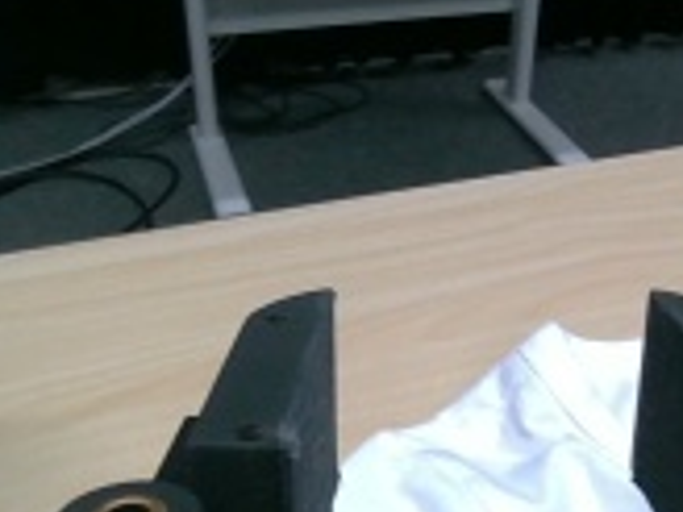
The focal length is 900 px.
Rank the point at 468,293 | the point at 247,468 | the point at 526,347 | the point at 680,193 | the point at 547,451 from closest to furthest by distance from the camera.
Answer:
1. the point at 247,468
2. the point at 547,451
3. the point at 526,347
4. the point at 468,293
5. the point at 680,193

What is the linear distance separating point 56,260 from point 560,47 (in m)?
2.293

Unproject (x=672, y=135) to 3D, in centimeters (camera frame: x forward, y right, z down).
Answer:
(210.4, 78.7, -28.6)

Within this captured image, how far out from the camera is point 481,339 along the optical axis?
35.2 centimetres

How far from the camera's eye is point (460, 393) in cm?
32.5

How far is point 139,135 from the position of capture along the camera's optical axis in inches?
84.36

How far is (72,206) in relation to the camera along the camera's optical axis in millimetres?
1880

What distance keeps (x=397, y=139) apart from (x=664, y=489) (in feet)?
6.658

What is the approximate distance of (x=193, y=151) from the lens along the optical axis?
207.5 cm

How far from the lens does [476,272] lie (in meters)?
0.391

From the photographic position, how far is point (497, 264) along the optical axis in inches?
15.57

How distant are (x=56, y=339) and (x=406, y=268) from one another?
0.479 feet

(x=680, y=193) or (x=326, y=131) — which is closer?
(x=680, y=193)

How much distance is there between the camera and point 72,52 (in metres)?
2.228

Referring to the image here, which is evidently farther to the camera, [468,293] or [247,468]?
[468,293]

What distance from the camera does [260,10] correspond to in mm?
1964

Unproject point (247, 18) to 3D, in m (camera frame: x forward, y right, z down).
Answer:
(1.964, -0.194, -0.502)

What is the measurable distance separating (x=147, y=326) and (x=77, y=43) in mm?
2003

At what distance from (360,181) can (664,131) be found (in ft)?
2.514

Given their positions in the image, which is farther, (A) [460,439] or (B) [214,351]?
(B) [214,351]

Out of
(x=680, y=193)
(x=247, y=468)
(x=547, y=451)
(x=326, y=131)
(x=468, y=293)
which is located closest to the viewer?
(x=247, y=468)

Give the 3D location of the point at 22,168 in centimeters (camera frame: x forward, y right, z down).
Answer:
(199.9, -67.8, -18.4)

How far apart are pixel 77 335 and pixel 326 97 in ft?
6.507
